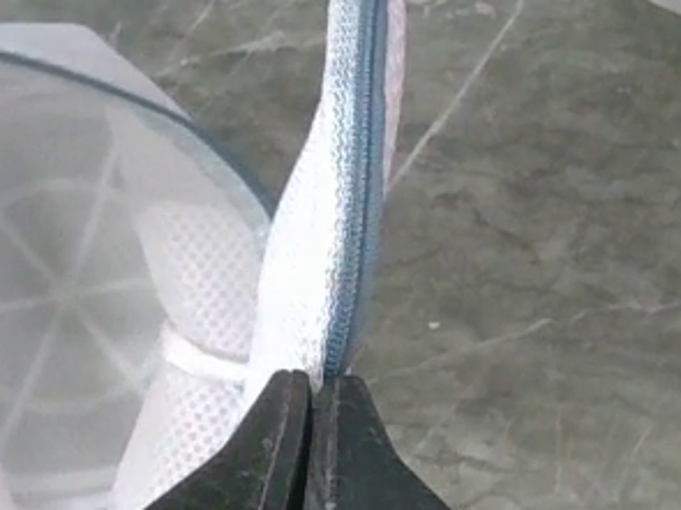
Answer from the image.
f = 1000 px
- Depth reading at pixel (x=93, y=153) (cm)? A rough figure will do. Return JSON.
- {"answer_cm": 33}
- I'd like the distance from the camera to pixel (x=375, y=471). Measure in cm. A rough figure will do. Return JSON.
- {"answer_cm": 10}
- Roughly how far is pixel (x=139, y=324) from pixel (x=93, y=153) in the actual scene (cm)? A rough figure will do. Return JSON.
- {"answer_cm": 7}
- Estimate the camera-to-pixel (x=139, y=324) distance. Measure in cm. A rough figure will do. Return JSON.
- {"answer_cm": 36}
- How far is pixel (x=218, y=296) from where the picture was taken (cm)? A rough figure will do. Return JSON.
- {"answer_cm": 32}
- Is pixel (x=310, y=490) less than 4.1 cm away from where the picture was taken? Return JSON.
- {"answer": false}
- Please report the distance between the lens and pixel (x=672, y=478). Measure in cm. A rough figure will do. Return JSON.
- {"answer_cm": 39}
